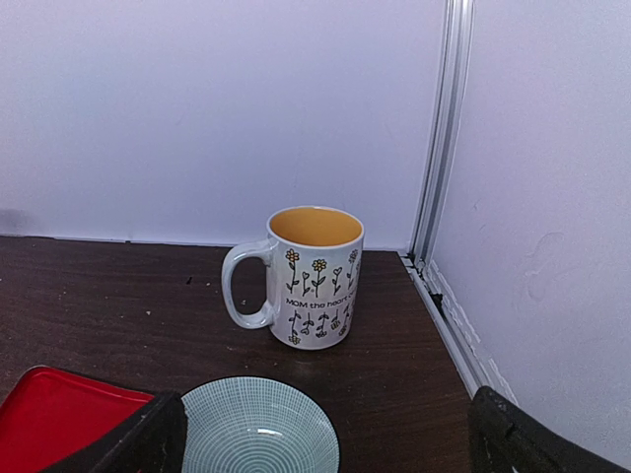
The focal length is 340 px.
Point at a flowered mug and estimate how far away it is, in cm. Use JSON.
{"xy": [314, 276], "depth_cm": 26.9}
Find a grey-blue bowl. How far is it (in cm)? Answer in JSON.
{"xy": [257, 434], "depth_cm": 20.3}
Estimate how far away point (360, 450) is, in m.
0.220
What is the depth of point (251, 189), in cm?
47.9
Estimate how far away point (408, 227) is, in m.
0.525
